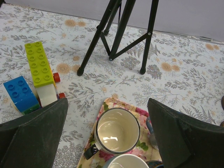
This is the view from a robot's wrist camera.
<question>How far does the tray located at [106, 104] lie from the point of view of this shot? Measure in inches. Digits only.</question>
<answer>15.0</answer>
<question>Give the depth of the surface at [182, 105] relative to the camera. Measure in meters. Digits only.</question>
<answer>0.436</answer>
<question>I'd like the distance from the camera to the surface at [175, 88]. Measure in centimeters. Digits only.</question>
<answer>46.3</answer>
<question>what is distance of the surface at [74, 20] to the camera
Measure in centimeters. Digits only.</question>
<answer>51.5</answer>
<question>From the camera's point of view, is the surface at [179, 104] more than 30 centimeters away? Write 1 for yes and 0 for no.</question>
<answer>1</answer>
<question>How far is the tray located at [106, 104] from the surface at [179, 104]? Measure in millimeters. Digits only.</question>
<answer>238</answer>
